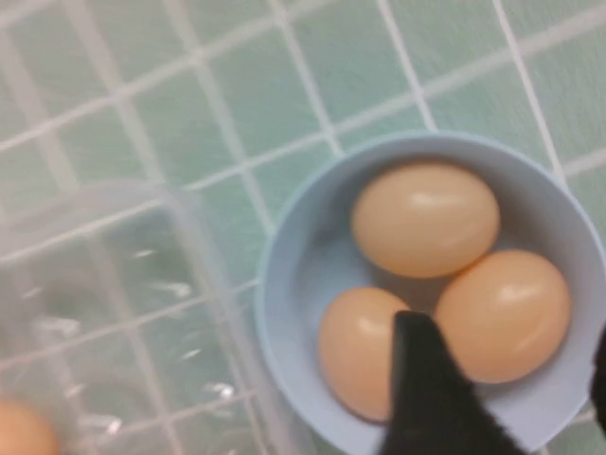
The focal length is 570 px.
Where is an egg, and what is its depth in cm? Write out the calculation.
Position in the image: (502, 315)
Opposite edges: (475, 265), (540, 365)
Span in pixels = √((540 - 475)² + (365 - 265)²) = 119 px
True span ≈ 4.4 cm
Depth = focal length × true span / span in pixels = 570 × 4.4 / 119 = 21.1 cm
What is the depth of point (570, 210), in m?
0.215
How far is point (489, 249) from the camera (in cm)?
23.6
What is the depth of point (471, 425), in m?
0.071
